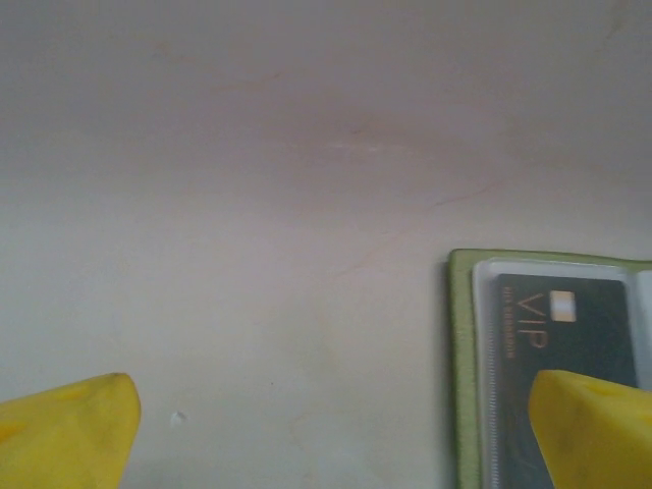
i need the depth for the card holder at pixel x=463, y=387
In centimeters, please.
14.7 cm
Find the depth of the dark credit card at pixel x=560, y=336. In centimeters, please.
14.8 cm
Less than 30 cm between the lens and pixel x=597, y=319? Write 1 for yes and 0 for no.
1
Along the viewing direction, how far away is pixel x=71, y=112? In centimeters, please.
16.1 cm
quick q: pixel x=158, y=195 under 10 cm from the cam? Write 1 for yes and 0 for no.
0
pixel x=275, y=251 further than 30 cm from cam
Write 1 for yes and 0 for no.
0
